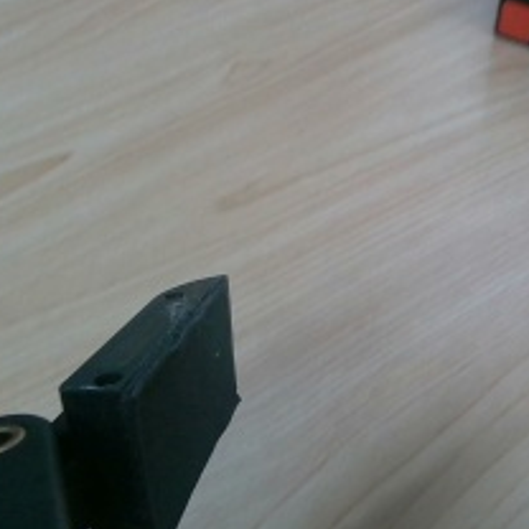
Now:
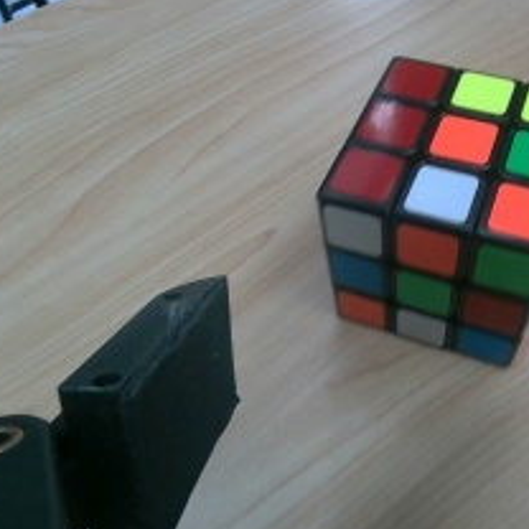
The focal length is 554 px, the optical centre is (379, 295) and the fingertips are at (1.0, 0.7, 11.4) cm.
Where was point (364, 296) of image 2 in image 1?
[525, 2]
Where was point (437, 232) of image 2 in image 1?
out of view
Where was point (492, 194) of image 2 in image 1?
out of view
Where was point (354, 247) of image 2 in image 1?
out of view
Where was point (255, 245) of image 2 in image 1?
out of view
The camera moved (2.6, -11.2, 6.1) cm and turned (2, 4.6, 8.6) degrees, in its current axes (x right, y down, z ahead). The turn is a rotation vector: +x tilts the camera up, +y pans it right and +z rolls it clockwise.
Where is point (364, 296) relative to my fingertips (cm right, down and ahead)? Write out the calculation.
Match in image 1: (525, 2)
Lens distortion: small
With the camera's turn undone = (525, 2) rotated by (-2, -4.6, -8.6) degrees = (434, 16)
Parallax in y = 16 - 296 = -280 px
Pixels from centre = 16 - 295 = -279 px
Depth = (focal length × move down - pixels from centre × move ahead) / parallax = (554 × (-11.2) - (-279) × 6.1) / (-280) = (-6204.8 - (-1701.9)) / (-280) = -4502.9 / (-280) = 16.1 cm
Right of the camera = (x - centre x) × depth / focal length = (364 - 379) × 16.1 / 554 = -0.4 cm
Down from the camera = (y - centre y) × depth / focal length = (296 - 295) × 16.1 / 554 = 0.0 cm
Offset = (right, down, depth) - fingertips = (-0.4, 0.0, 16.1) - (1.0, 0.7, 11.4) = (-1.4, -0.7, 4.7) cm
Is that point where the fingertips would close? no
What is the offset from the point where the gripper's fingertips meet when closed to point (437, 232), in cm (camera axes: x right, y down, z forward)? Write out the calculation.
Match in image 1: out of view, so can't triangulate
Depth by eye ≈ 12.5 cm
Right of the camera = (x - centre x) × depth / focal length = (437 - 379) × 12.5 / 554 = 1.3 cm
Down from the camera = (y - centre y) × depth / focal length = (232 - 295) × 12.5 / 554 = -1.4 cm
Offset = (right, down, depth) - fingertips = (1.3, -1.4, 12.5) - (1.0, 0.7, 11.4) = (0.3, -2.1, 1.1) cm
Is that point where the fingertips would close? no
